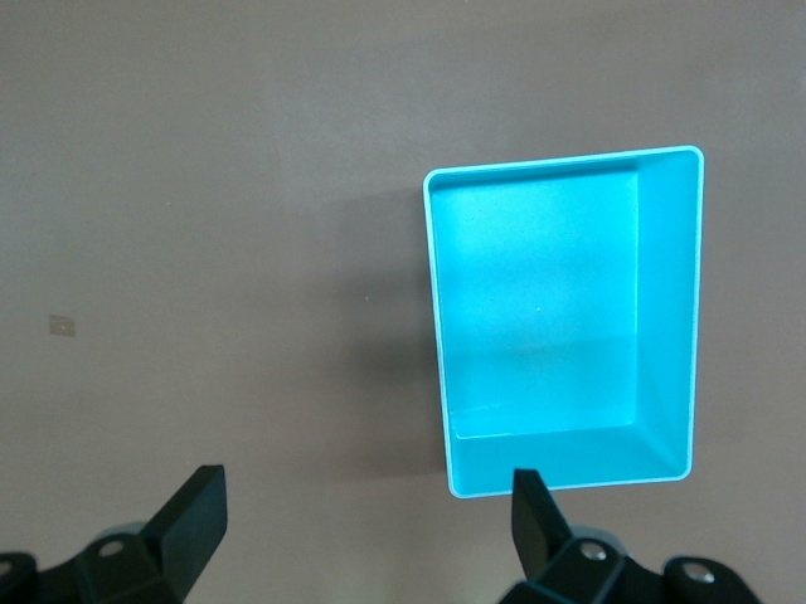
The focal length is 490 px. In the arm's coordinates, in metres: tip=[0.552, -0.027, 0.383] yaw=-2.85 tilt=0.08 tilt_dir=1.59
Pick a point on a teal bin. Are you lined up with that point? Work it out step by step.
Teal bin: pixel (567, 258)
Spot straight below the gripper: (399, 292)
Offset right in the image ≈ 0.183 m
Offset up in the image ≈ 0.036 m
Image right, in the arm's axes = (cos(yaw), sin(yaw)) = (cos(-2.85), sin(-2.85)) = (-0.958, -0.287)
Image up, in the arm's axes = (-sin(yaw), cos(yaw)) = (0.287, -0.958)
Move = offset right * image right + offset up * image up = 0.183 * (-0.958, -0.287) + 0.036 * (0.287, -0.958) = (-0.165, -0.087) m
Goal = tip + move = (0.552, -0.027) + (-0.165, -0.087) = (0.387, -0.114) m
Length of the move = sqrt((-0.165)^2 + (-0.087)^2) = 0.187 m
Lined up (within 0.02 m)? 0.187 >= 0.02, so no
